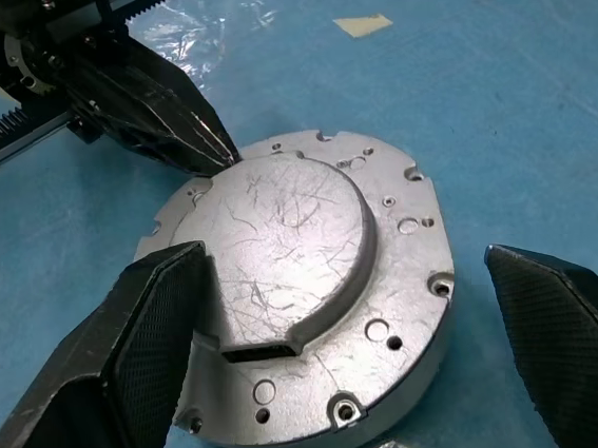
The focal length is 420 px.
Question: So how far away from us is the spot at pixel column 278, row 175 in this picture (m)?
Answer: ~0.113 m

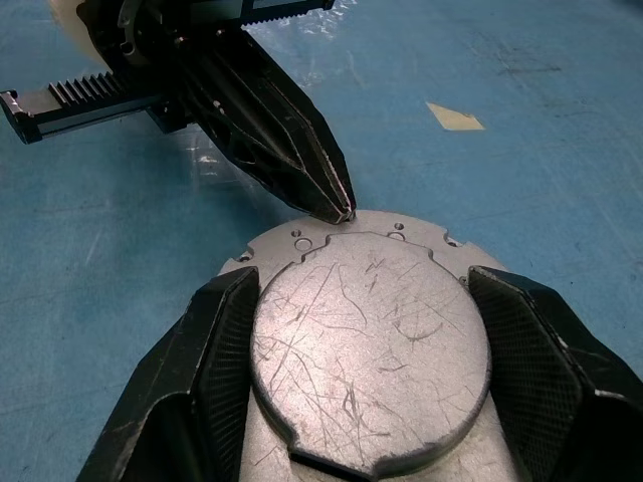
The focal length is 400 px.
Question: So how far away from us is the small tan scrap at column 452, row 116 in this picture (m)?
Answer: ~0.238 m

